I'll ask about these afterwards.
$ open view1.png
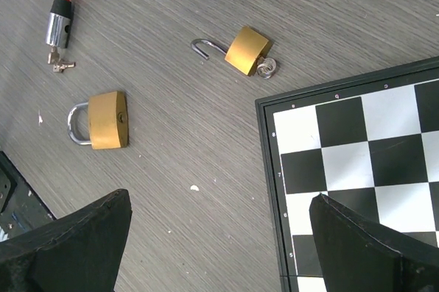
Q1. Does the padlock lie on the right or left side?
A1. Left

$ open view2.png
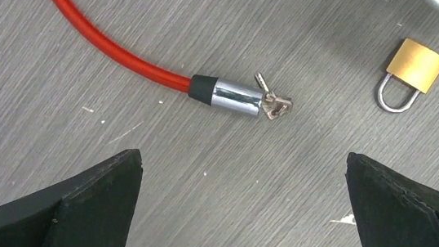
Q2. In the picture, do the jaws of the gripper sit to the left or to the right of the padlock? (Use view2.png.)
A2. Left

